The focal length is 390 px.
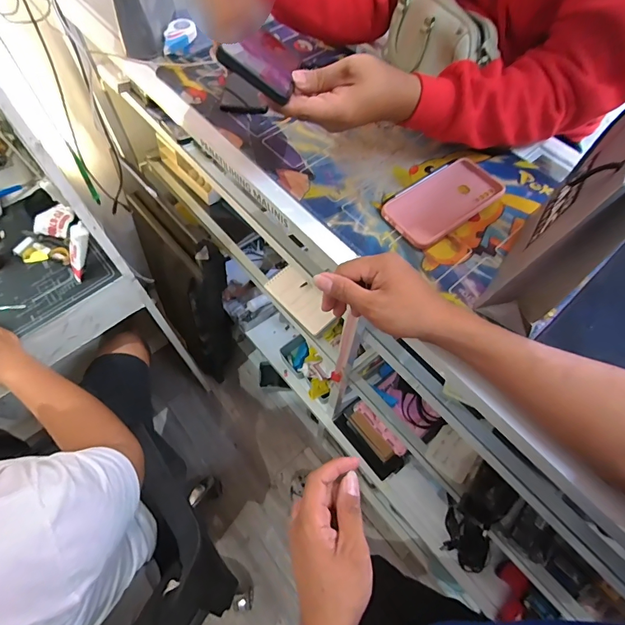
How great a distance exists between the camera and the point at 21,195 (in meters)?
0.878

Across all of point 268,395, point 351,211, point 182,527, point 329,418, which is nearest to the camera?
point 351,211

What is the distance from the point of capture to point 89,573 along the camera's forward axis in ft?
1.563

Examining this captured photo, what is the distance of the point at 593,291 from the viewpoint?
0.463 meters

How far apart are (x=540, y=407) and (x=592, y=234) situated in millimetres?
157

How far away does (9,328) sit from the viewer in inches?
28.71

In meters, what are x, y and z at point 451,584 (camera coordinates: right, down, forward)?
(0.396, 0.775, 1.114)

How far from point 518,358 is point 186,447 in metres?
1.231

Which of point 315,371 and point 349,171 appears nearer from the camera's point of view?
point 349,171

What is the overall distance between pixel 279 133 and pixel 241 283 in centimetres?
78.6

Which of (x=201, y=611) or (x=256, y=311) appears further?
(x=256, y=311)

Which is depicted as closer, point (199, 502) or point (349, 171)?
point (349, 171)

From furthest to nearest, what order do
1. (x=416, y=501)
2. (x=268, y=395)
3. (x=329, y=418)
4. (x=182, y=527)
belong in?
1. (x=268, y=395)
2. (x=329, y=418)
3. (x=416, y=501)
4. (x=182, y=527)

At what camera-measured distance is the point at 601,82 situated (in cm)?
45.5

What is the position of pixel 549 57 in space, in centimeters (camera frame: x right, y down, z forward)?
(27.8, -29.9, 46.0)

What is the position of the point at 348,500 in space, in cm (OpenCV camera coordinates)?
(3.3, 17.7, 36.7)

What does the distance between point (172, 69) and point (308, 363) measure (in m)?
0.744

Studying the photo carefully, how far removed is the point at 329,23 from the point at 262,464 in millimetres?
1236

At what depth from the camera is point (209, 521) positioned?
1.235 meters

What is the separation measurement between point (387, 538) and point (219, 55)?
1325 mm

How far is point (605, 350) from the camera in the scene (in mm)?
439

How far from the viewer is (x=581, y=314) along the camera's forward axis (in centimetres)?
45.3

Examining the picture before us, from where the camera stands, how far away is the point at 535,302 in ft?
1.284
